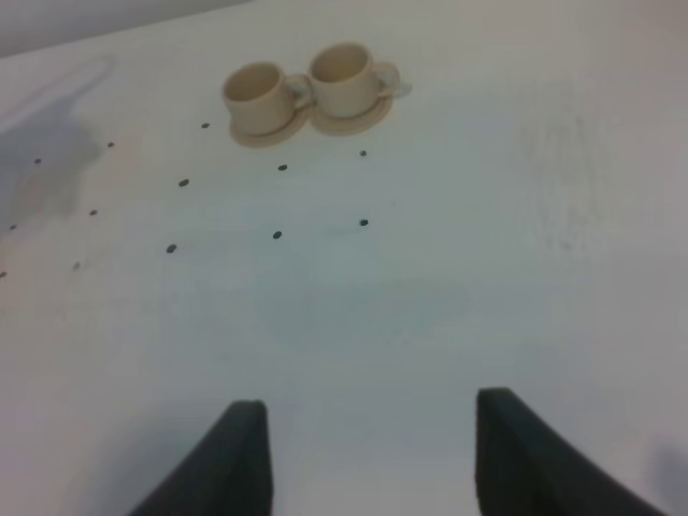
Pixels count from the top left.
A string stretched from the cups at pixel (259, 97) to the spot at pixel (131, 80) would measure 21.1cm.
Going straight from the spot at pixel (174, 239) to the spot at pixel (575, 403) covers 29.4cm.
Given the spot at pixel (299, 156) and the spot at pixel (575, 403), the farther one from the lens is the spot at pixel (299, 156).
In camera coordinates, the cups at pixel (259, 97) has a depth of 47.4cm.
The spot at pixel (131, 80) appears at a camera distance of 62.4cm.
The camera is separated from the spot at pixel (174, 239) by 47.6cm.
